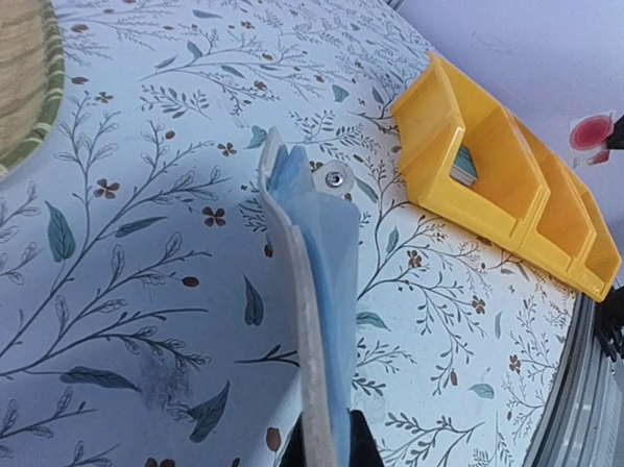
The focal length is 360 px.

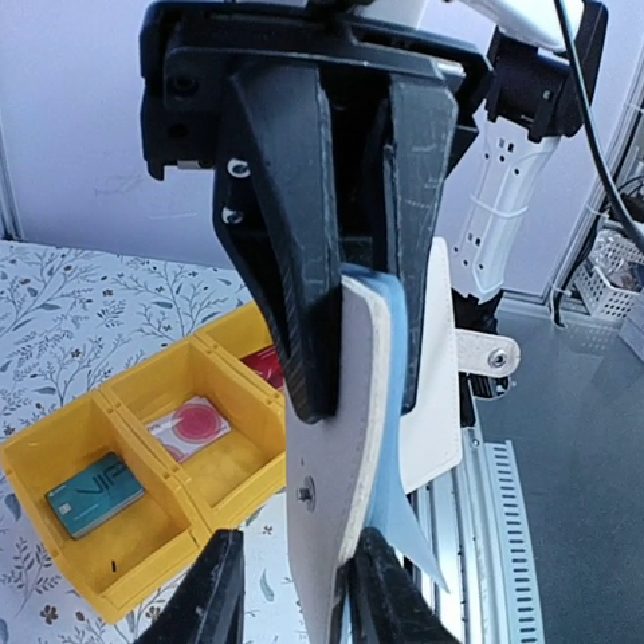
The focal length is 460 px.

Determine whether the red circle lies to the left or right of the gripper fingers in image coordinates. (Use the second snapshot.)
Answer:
left
